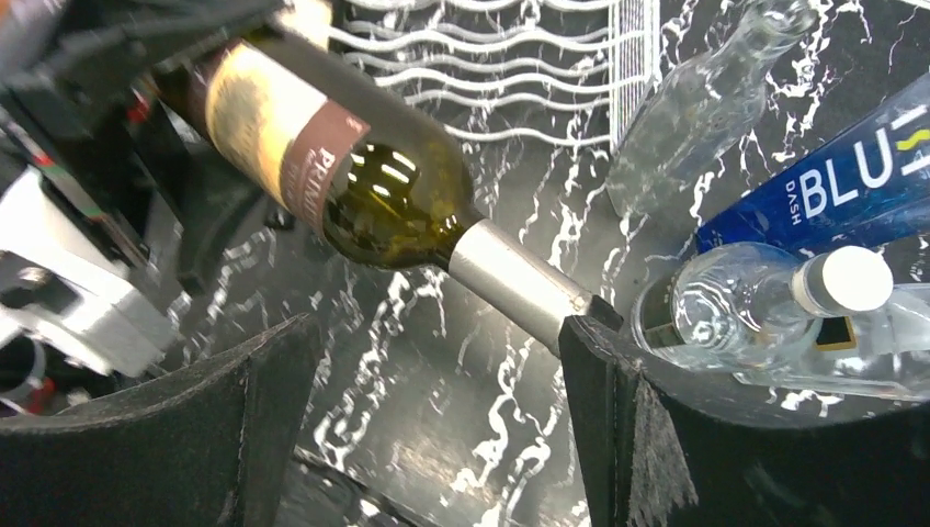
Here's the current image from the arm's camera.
Prompt: Keeping the gripper fixed, which way in the image must the dark bottle near (356, 161) be moved to line up with it: left or right?
[1] left
[2] right
Response: 2

Prompt: Gripper stays still; the blue bottle near (847, 198) moves. Left or right in the image to align?
[1] right
[2] left
Response: 2

Prompt: fingertips short of the blue bottle near (847, 198) after moving the gripper 15 centimeters forward?
[1] Yes
[2] No
Response: 2

